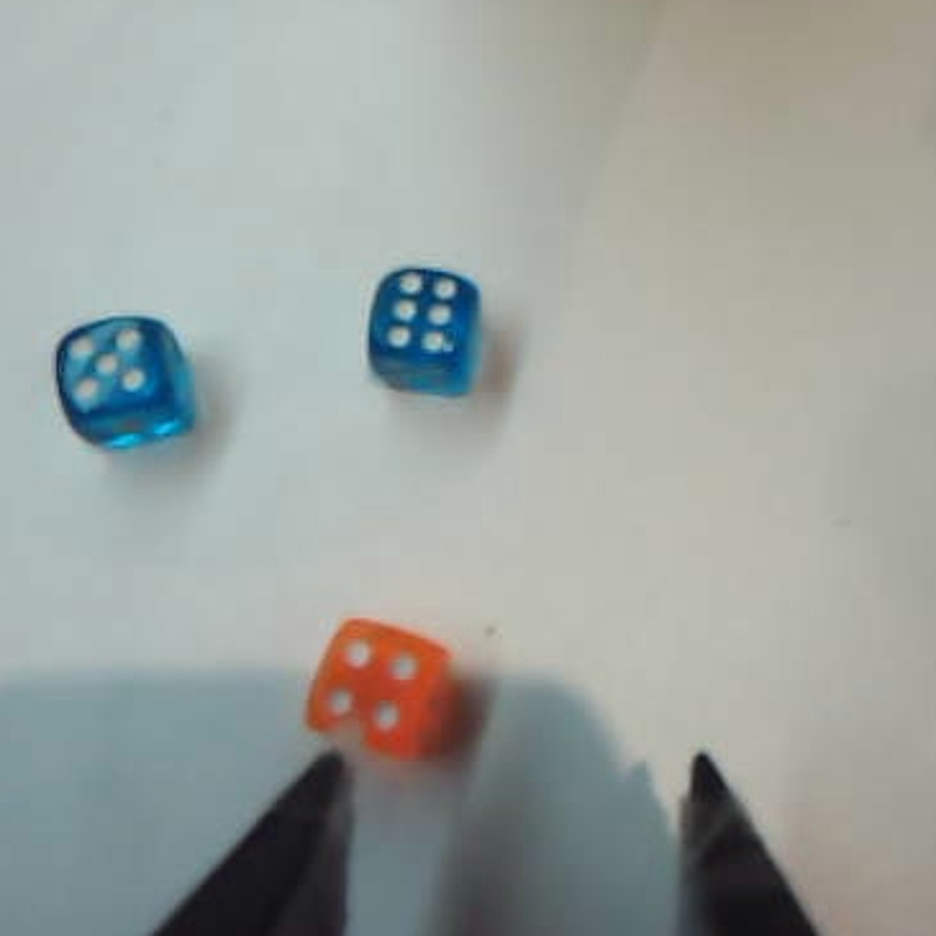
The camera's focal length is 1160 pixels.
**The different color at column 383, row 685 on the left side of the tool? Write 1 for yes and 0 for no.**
1

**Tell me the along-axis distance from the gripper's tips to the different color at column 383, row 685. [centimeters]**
2.1 centimeters

